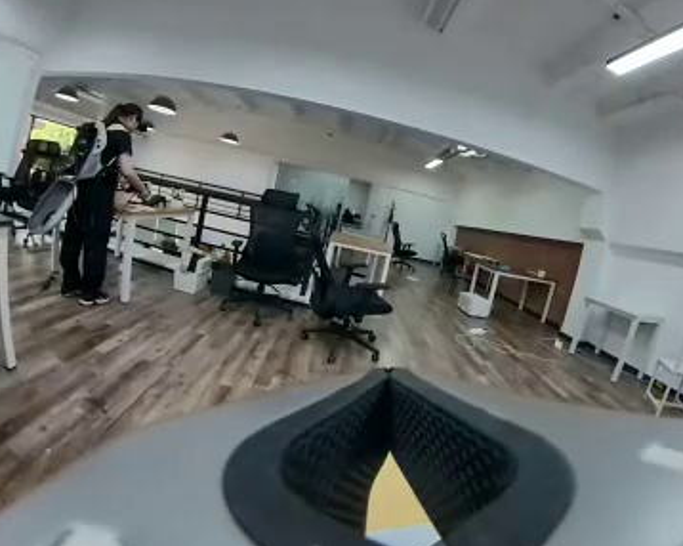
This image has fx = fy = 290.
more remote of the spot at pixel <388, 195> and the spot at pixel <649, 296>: The spot at pixel <388, 195>.
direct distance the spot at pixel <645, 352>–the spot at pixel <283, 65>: 16.7 ft.
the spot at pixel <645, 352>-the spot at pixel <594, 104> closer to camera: The spot at pixel <645, 352>.
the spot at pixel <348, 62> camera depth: 8.3 ft.
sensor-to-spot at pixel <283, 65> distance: 8.4 ft.
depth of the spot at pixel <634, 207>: 7.8 ft.
